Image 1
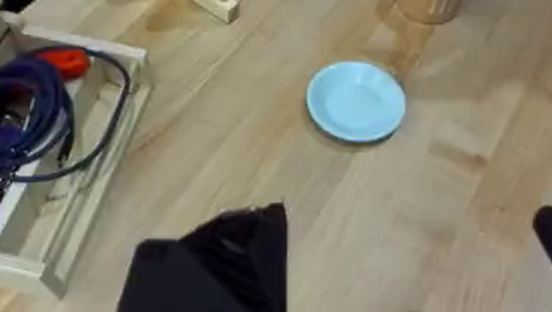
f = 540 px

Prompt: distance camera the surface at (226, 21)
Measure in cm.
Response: Somewhere near 48.5 centimetres.

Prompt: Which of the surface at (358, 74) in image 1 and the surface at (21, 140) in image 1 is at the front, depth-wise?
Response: The surface at (21, 140) in image 1 is in front.

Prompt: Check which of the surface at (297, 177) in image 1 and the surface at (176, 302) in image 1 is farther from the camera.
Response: That's the surface at (297, 177) in image 1.

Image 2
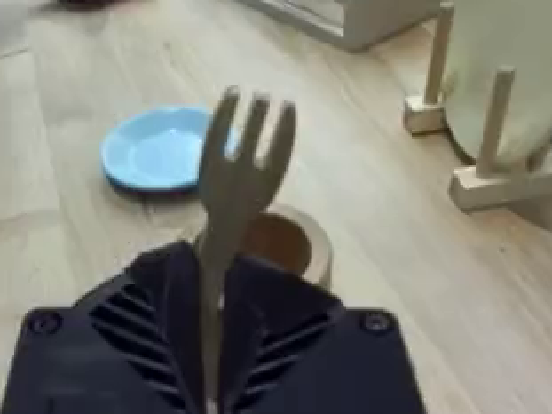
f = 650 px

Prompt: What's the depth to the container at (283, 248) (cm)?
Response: It's about 24.7 centimetres away.

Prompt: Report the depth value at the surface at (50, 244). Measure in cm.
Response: Depth: 32.5 centimetres.

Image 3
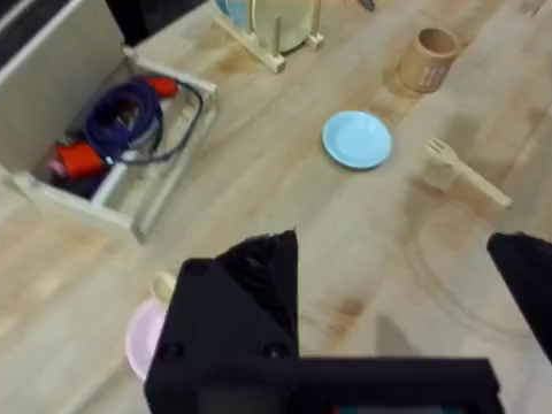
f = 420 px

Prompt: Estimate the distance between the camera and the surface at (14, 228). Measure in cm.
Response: Around 41.3 centimetres.

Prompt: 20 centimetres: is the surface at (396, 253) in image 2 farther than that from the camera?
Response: yes

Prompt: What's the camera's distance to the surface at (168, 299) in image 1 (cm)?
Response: Roughly 12.1 centimetres from the viewpoint.

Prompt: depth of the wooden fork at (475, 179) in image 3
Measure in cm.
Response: I'd say 46.7 centimetres.

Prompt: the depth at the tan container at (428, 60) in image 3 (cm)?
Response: The tan container at (428, 60) in image 3 sits about 48.7 centimetres away.

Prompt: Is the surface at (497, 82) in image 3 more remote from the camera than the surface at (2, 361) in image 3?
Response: yes

